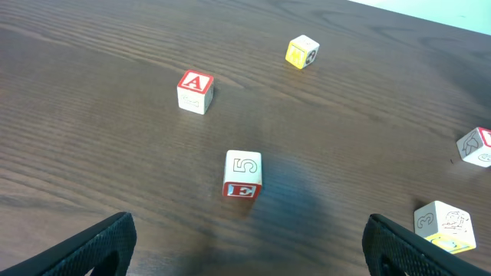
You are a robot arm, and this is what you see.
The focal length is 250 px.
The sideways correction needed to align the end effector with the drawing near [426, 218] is 0.159 meters to the right.
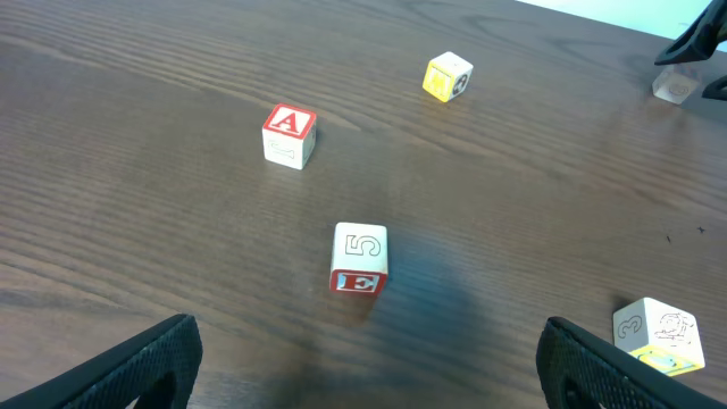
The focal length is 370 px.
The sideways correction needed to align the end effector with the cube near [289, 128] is 0.052 meters to the left.
